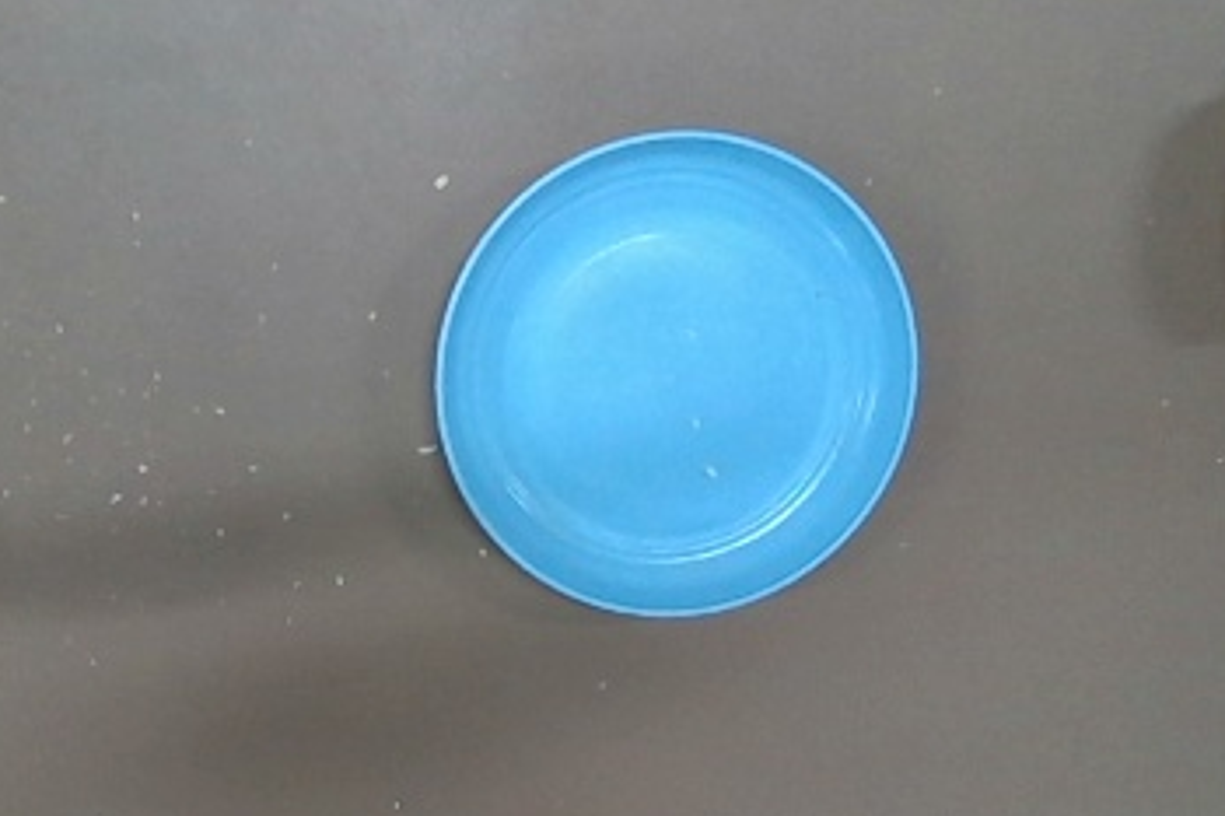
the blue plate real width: 20.0 cm
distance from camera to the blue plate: 57.0 cm
